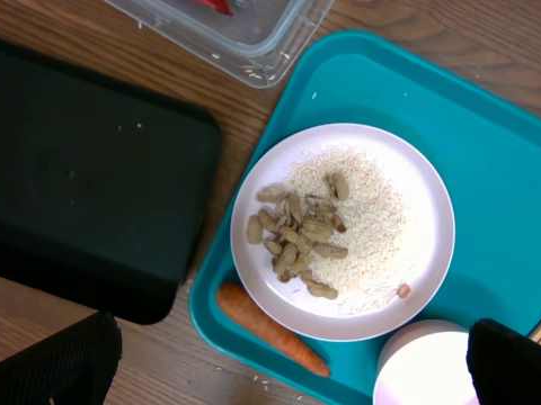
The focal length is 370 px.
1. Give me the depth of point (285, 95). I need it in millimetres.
Maybe 298 mm.
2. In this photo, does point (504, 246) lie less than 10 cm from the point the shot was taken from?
No.
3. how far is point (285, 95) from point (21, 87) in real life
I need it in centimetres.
23.3 cm or so.
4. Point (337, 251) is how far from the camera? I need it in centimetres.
It's about 30.5 cm away.
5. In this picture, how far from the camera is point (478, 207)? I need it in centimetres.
30.5 cm from the camera.
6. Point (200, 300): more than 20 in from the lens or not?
No.
